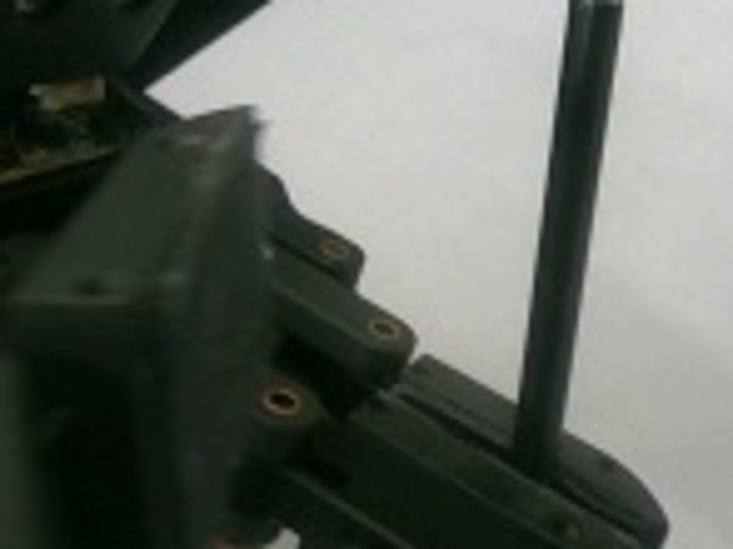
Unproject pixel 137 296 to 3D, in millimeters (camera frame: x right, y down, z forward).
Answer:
(-15, 1, 73)

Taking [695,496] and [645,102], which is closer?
[695,496]

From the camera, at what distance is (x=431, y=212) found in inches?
13.92

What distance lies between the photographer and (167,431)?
0.250 feet

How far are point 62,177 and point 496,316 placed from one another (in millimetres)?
171

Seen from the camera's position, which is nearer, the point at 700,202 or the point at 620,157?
the point at 700,202

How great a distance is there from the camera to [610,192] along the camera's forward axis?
322 millimetres

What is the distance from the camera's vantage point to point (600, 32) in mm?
92

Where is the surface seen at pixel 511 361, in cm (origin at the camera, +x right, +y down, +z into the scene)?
(4.0, 2.4, 29.5)

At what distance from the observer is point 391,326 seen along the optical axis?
16.0cm

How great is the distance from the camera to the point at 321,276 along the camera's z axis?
0.544 feet

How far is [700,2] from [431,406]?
0.896ft

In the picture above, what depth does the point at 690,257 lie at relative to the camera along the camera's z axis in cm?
29.1

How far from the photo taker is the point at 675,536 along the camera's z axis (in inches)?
9.39

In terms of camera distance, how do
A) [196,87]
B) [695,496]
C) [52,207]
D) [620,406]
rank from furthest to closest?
[196,87]
[620,406]
[695,496]
[52,207]

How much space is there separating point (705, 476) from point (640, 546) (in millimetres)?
125

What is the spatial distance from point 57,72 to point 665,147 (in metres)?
0.21

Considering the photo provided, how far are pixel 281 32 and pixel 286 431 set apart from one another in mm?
373

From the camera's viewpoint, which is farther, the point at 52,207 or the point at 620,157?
the point at 620,157

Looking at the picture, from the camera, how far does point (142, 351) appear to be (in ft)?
0.24

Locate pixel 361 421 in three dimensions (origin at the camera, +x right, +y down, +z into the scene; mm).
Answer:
(0, 18, 132)

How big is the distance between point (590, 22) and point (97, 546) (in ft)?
0.19

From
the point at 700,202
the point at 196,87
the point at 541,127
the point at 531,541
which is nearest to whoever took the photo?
the point at 531,541
